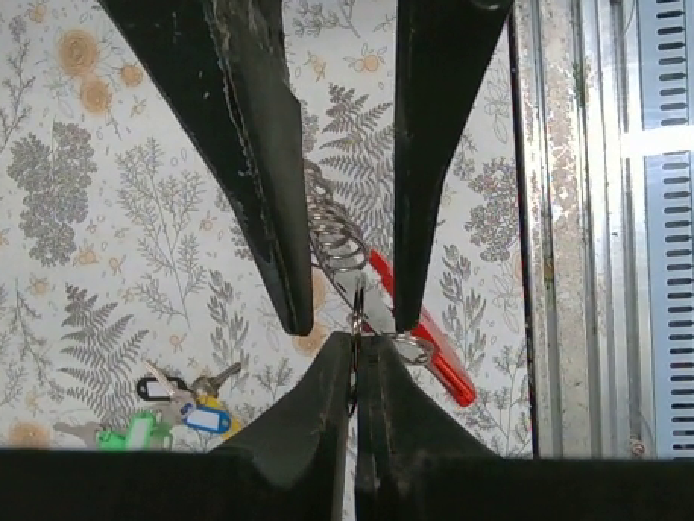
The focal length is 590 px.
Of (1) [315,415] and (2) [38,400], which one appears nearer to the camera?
(1) [315,415]

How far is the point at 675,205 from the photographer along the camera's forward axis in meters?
0.437

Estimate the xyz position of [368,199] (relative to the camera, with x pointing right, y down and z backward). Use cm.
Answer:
(1.8, -4.9, -48.3)

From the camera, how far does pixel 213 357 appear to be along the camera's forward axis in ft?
1.708

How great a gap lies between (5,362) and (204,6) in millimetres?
584

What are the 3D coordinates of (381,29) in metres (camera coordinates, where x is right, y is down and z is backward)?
(0.028, -0.183, -0.470)

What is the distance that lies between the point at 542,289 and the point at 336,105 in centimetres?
22.2

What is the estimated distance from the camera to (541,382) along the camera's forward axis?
18.38 inches

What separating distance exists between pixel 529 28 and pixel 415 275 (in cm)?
39.8

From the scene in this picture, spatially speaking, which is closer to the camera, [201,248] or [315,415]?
[315,415]

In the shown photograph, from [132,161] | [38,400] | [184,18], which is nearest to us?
[184,18]

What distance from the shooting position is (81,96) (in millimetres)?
526

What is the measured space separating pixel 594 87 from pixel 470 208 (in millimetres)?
131

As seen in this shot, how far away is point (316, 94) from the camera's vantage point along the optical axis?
1.591ft

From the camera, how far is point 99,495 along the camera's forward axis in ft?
0.105

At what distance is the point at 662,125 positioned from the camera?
1.424 ft

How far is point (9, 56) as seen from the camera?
53.7 centimetres

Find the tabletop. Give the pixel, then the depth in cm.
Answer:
[0,201], 55.0 cm

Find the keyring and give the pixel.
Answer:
[205,418]
